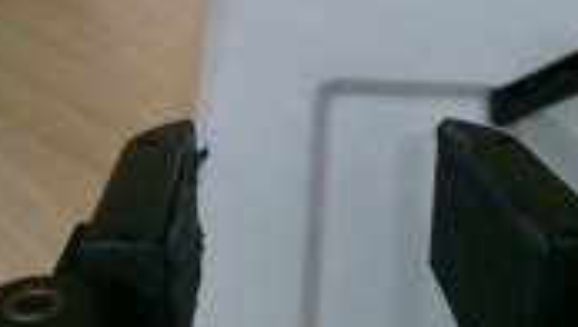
In this image, the depth of the surface at (131, 238) is roughly 7.4 cm.
Comparing the surface at (101, 128) and the surface at (278, 178), the smaller distance from the camera belongs to the surface at (278, 178).
Measured from the camera, the surface at (78, 101) is 24.7 cm away.
From the surface at (392, 35) to the surface at (131, 238) it is 16.2 cm.
Seen from the camera, the surface at (265, 75) lies at a depth of 22.0 cm.
In camera coordinates, the surface at (392, 35) has a depth of 22.1 cm.
The Euclidean distance from the surface at (278, 178) to the surface at (78, 101) measures 8.3 cm.
